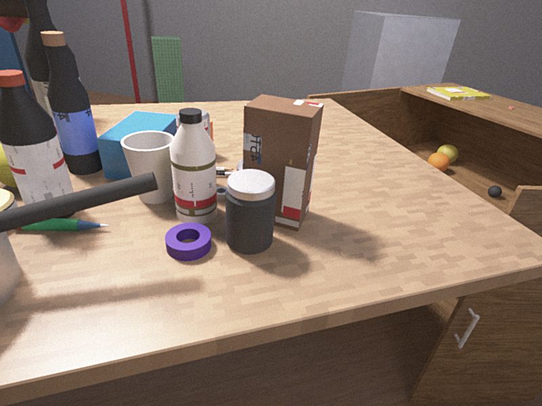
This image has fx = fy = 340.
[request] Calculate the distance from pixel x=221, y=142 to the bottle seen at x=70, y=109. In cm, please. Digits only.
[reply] 31.4
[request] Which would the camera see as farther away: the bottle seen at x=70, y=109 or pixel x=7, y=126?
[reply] bottle seen at x=70, y=109
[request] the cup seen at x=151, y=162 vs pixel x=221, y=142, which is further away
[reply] pixel x=221, y=142
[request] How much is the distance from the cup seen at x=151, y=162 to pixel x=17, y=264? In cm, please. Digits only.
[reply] 21.0
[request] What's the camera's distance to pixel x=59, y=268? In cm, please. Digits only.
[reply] 42.5
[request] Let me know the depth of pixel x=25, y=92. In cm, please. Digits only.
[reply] 42.8
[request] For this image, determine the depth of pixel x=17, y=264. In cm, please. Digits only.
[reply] 40.8
